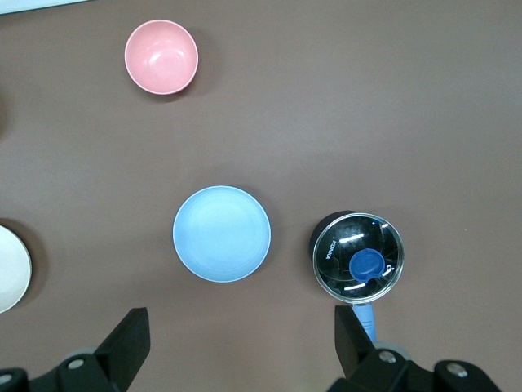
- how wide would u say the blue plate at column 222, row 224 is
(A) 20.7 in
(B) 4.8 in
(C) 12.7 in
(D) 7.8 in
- D
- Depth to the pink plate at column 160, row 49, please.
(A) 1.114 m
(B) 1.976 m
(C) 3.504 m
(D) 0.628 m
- D
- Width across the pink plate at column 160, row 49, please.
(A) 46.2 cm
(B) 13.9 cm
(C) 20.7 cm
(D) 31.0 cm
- B
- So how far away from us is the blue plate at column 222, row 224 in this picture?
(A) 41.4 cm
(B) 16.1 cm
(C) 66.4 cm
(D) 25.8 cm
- C
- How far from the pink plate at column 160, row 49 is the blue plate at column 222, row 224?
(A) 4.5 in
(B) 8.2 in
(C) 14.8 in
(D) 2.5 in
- C
